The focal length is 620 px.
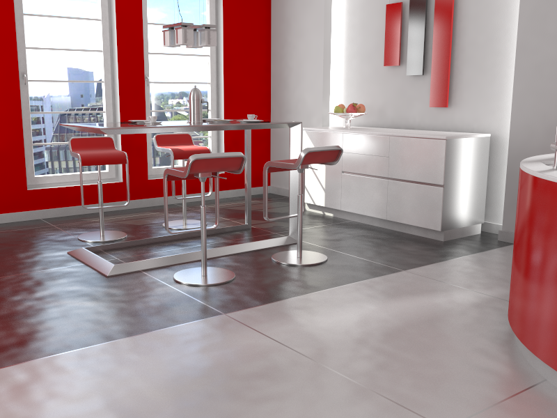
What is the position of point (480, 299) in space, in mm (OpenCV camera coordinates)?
(1220, 545, 3768)

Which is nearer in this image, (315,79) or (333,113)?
(333,113)

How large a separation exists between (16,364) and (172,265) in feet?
5.71

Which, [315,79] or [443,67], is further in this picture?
[315,79]

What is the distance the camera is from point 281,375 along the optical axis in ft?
8.89

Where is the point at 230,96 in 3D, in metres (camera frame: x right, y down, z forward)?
(-0.56, -1.32, 7.27)

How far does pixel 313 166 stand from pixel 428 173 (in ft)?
4.82

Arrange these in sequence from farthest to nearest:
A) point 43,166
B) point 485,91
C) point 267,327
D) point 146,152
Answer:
point 146,152 > point 43,166 > point 485,91 > point 267,327

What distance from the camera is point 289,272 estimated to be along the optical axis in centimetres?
429

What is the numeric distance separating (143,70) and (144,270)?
2982mm

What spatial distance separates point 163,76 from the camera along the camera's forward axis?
22.4 ft

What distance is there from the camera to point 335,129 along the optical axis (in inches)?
240

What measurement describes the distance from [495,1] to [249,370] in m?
4.11

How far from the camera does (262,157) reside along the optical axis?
768cm

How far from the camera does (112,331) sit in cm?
318

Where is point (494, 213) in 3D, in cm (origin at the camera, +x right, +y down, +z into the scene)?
(192, 4, 557)

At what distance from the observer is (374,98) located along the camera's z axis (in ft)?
21.5

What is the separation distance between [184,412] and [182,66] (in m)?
5.22

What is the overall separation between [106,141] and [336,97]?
2.78m

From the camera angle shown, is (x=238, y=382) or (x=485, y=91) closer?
(x=238, y=382)

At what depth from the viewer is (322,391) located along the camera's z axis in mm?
2560

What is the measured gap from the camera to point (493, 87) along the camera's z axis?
5457mm

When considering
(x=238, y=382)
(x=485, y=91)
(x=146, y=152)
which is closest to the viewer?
(x=238, y=382)
